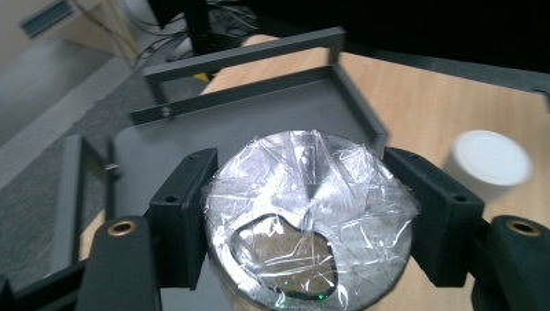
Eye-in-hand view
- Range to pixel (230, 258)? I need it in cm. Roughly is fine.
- 7 centimeters
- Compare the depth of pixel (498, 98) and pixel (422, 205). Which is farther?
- pixel (498, 98)
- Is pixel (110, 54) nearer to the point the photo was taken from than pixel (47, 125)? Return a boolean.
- false
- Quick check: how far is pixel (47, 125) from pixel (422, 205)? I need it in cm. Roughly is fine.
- 191 centimeters
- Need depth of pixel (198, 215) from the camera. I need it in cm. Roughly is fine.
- 8 centimeters
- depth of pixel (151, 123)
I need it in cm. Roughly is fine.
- 35 centimeters
